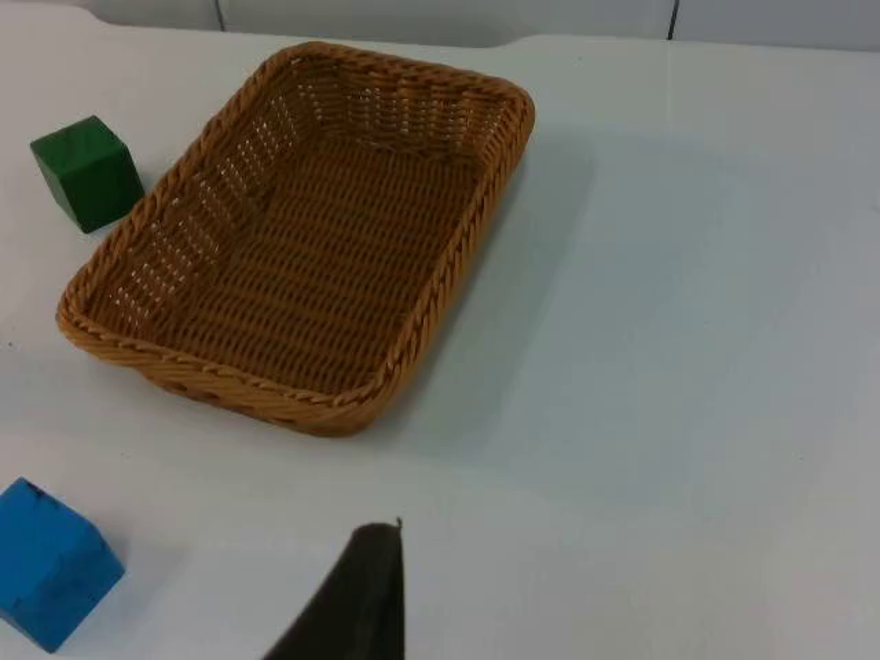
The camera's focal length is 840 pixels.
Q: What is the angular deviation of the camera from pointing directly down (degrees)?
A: About 41 deg.
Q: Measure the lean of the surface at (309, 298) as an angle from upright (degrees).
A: About 89 deg.
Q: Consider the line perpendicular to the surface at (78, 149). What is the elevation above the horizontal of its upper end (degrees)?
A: About 89 deg.
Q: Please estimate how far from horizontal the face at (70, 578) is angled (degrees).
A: About 90 deg.
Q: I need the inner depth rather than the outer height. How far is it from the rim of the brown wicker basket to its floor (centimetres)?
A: About 5.5 centimeters.
